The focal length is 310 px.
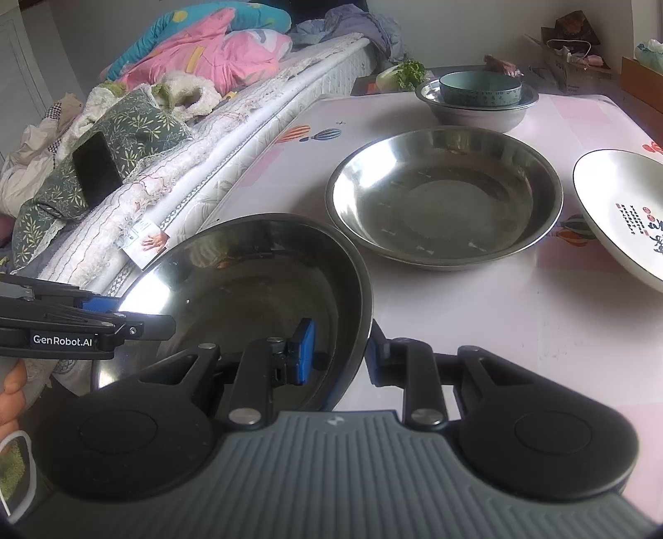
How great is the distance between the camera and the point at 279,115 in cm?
68.0

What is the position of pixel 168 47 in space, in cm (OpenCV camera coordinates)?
(-50.4, -61.8, 67.5)

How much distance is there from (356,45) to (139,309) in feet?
4.335

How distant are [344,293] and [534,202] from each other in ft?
0.569

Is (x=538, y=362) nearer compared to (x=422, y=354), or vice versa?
(x=422, y=354)

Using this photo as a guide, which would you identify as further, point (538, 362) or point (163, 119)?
point (163, 119)

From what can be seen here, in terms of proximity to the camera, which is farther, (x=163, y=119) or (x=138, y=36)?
(x=138, y=36)

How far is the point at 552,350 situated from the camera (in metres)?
0.147

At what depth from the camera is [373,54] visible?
4.524 feet

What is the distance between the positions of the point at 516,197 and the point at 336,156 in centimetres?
22.3

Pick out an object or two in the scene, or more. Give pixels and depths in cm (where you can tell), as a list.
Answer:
- white printed plate (620,215)
- teal bowl (480,89)
- large steel bowl (248,290): 20.5 cm
- phone (97,165): 41.7 cm

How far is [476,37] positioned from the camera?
134.2 cm

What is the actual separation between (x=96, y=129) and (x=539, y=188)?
2.278 ft

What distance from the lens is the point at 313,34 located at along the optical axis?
125.0 centimetres

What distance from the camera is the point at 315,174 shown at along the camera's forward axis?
0.357m

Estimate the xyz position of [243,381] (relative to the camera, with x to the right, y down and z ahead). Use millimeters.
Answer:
(-22, 31, 69)

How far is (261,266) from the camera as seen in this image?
21.0cm

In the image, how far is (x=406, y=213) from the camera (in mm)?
264
